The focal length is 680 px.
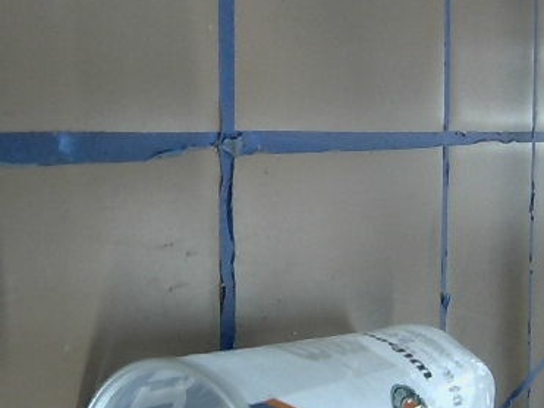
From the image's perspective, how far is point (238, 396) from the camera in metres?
0.18

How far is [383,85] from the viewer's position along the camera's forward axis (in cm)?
37.9

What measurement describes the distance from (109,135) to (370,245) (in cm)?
19.7

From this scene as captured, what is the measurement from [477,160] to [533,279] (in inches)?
8.42

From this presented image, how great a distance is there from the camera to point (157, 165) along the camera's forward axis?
235 millimetres

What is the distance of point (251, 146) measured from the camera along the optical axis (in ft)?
0.92

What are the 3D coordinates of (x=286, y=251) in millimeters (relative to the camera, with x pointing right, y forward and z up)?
(6, 305, -21)

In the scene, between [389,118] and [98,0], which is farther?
[389,118]

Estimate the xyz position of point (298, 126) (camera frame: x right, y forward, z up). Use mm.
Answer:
(12, 308, 35)

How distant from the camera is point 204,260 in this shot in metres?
0.26

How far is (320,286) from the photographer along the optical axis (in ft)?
1.09

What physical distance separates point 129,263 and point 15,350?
0.158 feet

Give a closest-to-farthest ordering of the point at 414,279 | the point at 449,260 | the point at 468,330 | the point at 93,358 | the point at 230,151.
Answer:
1. the point at 93,358
2. the point at 230,151
3. the point at 414,279
4. the point at 449,260
5. the point at 468,330

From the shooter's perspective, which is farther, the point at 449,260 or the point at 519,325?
the point at 519,325

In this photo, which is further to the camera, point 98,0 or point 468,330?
point 468,330

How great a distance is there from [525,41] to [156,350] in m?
0.50

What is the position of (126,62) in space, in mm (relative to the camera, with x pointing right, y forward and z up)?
(-48, 219, 46)

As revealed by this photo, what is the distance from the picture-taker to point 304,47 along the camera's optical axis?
30.9 centimetres

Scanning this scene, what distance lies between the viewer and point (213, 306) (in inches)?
10.39

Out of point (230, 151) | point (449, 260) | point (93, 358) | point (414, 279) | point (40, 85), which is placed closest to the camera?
point (40, 85)

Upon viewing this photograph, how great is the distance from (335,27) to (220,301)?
0.490ft

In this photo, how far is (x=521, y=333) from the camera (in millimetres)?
648

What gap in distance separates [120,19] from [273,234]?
118 mm
